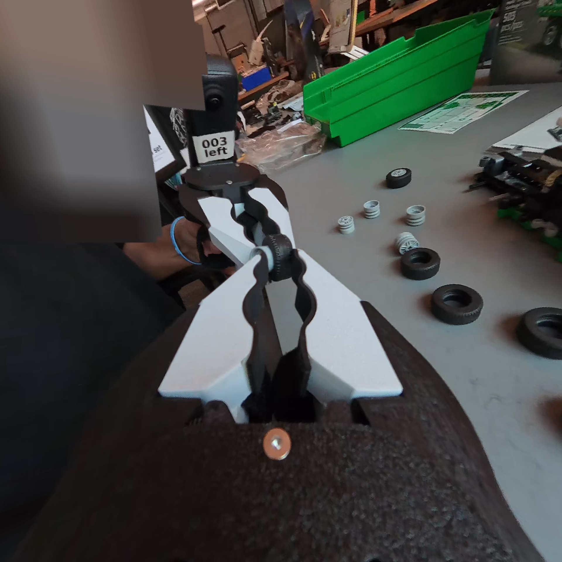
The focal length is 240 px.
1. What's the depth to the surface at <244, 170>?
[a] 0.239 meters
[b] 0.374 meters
[a] 0.239 meters
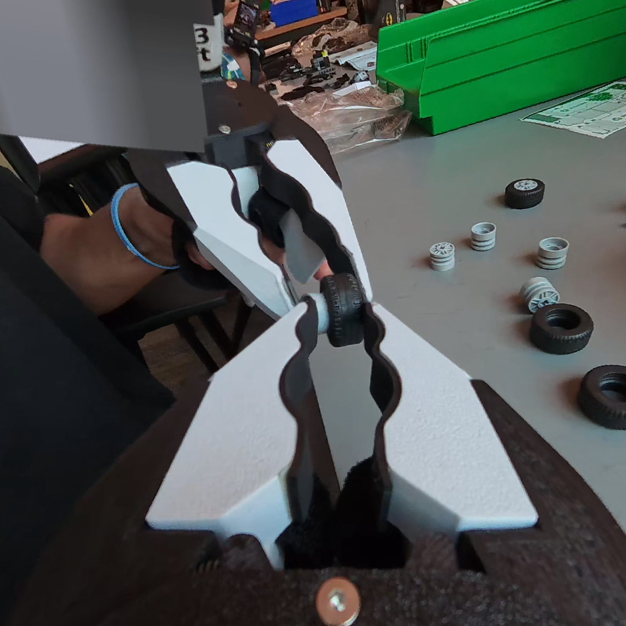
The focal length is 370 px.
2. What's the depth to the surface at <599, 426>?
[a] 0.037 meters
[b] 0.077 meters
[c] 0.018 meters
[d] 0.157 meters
[d] 0.157 meters
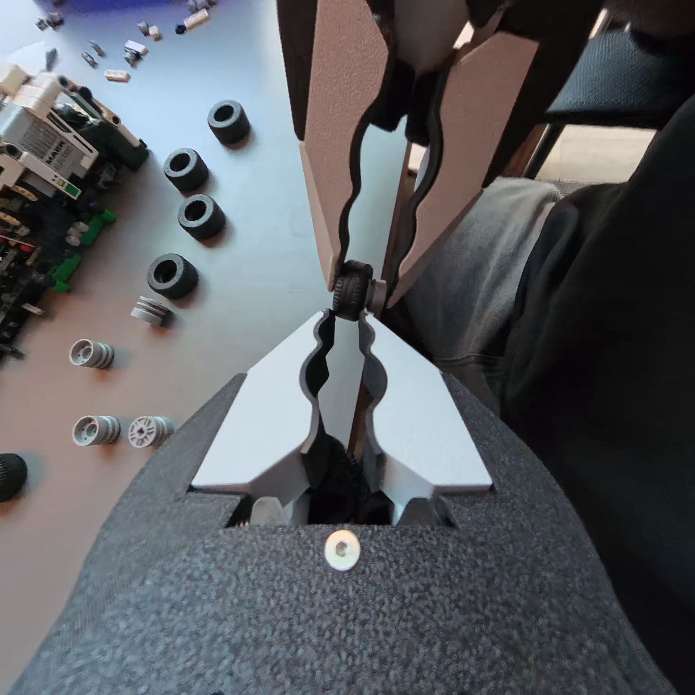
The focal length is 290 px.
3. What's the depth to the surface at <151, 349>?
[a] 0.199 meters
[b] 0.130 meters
[a] 0.199 meters
